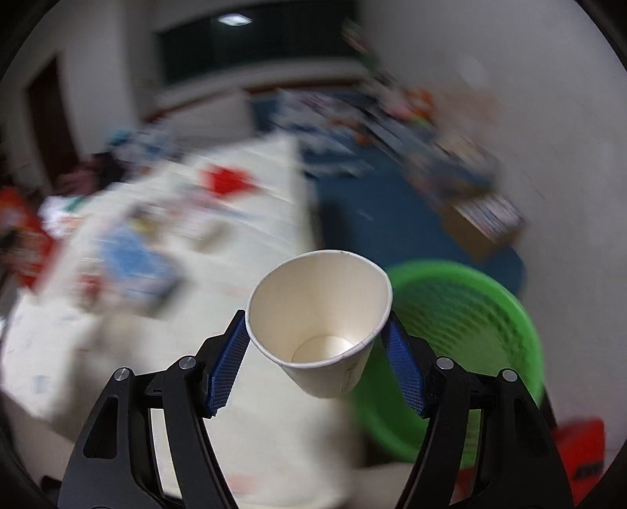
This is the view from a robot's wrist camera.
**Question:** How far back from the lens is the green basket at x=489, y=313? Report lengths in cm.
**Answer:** Approximately 28.5 cm

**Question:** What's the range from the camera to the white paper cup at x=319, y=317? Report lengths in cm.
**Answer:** Approximately 14.7 cm

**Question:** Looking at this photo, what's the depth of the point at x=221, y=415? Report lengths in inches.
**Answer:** Approximately 6.1 in

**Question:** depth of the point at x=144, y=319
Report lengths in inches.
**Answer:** Approximately 8.7 in

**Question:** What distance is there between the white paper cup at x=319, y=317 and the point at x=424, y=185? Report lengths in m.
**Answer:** Approximately 0.889 m

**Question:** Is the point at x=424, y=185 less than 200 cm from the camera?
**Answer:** Yes

